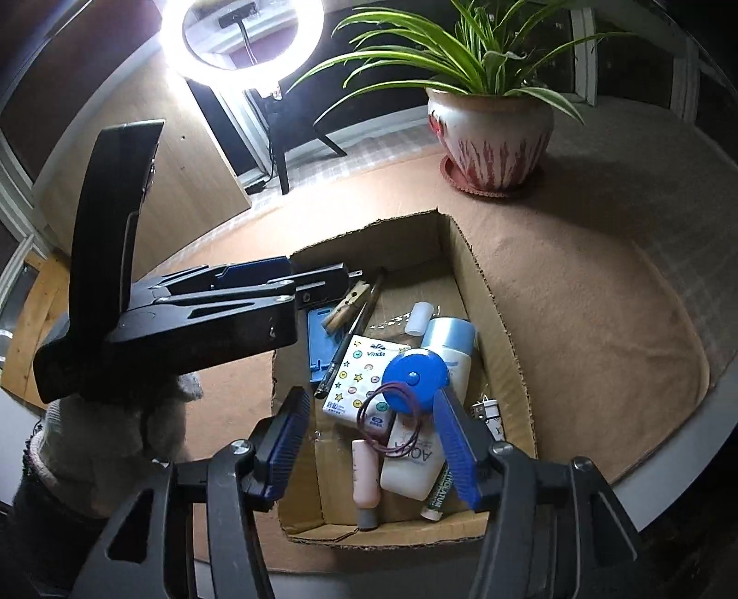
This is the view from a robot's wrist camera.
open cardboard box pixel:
(479, 276)
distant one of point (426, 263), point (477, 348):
Point (426, 263).
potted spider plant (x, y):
(493, 138)
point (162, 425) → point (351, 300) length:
20.9 cm.
